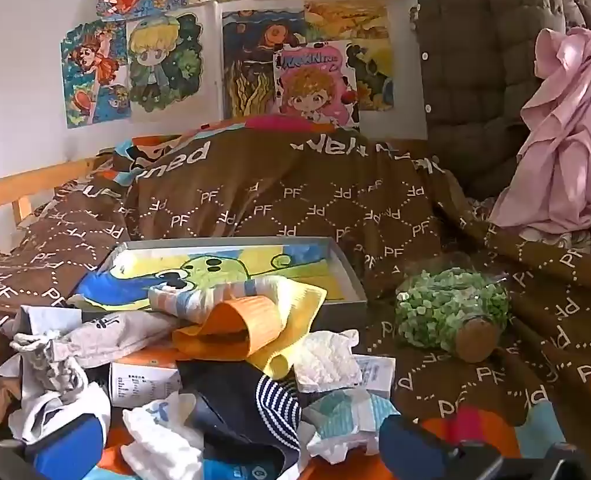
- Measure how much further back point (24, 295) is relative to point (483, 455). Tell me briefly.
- Just about 354 mm.
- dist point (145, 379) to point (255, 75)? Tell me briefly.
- About 1126 mm.
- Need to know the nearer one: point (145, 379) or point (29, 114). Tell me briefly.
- Looks like point (145, 379).
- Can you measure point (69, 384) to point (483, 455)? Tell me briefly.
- Estimated: 300 mm.
